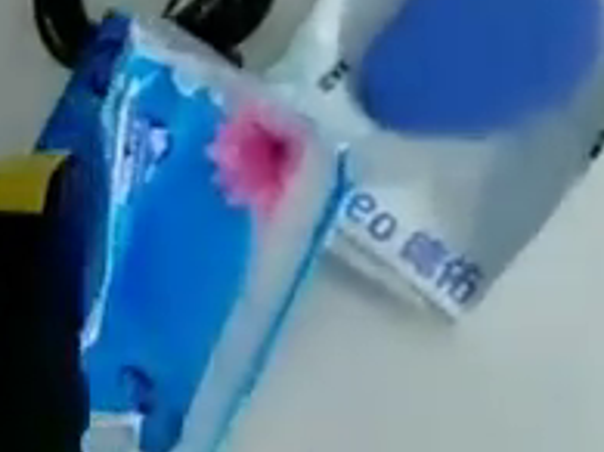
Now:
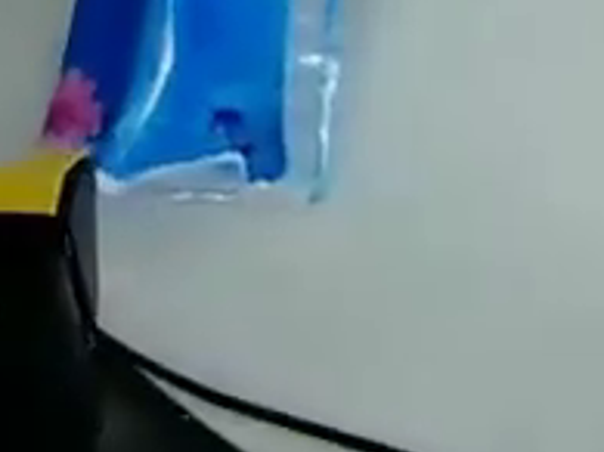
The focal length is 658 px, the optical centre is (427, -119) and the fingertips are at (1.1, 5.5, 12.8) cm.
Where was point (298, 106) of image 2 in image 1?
[209, 403]
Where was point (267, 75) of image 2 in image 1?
[188, 364]
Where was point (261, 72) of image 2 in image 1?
[183, 358]
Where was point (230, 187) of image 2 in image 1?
[118, 450]
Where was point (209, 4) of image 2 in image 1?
[151, 264]
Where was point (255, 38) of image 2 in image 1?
[188, 323]
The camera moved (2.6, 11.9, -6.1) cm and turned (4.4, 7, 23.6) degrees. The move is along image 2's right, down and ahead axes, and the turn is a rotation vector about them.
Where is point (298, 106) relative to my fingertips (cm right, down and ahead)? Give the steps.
Same point in image 1: (209, 403)
Lens distortion: too large to triangulate
Estimated depth ≈ 18.7 cm
Right of the camera ≈ -3.9 cm
Down from the camera ≈ 6.8 cm
Offset = (right, down, depth) - fingertips = (-3.9, 6.8, 18.7) - (1.1, 5.5, 12.8) = (-5.0, 1.3, 5.9) cm
Between the fingers? no
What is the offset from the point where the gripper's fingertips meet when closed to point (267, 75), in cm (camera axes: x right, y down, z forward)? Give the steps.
Same point in image 1: (188, 364)
Lens distortion: too large to triangulate
Estimated depth ≈ 19.3 cm
Right of the camera ≈ -4.9 cm
Down from the camera ≈ 6.0 cm
Offset = (right, down, depth) - fingertips = (-4.9, 6.0, 19.3) - (1.1, 5.5, 12.8) = (-6.0, 0.5, 6.5) cm
Between the fingers? no
